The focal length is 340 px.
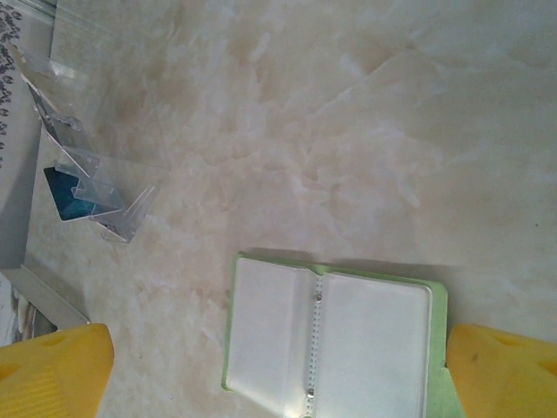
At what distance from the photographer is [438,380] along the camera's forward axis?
177mm

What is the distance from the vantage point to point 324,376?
208 mm

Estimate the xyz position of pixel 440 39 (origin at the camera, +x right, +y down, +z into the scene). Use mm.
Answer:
(92, -98, 192)

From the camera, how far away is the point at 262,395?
0.766ft

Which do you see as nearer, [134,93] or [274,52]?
[274,52]

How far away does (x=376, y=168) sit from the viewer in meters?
0.209

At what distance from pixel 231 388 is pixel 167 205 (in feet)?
0.584

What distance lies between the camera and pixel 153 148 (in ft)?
1.191

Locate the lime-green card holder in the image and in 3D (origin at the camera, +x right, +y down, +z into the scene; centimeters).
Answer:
(331,348), at (3.2, 8.3, 20.8)

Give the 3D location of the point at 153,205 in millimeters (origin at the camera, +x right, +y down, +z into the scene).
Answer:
(-129, -7, 353)

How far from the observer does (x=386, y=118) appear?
0.208m

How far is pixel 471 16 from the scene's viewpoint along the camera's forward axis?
183mm

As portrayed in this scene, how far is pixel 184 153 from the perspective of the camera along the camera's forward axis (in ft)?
1.081

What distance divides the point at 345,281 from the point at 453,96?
12.1cm

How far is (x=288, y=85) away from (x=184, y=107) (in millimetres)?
128

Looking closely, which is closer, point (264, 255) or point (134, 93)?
point (264, 255)

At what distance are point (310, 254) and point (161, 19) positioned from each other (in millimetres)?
323

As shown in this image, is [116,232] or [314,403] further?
[116,232]
